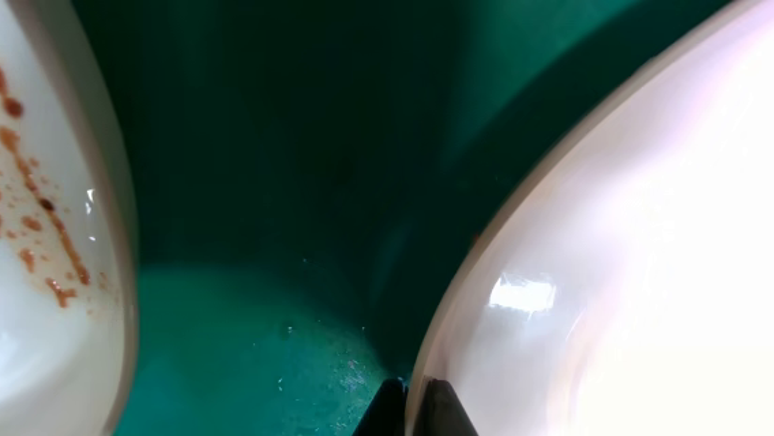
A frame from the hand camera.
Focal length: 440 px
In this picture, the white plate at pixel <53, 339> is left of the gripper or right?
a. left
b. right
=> a
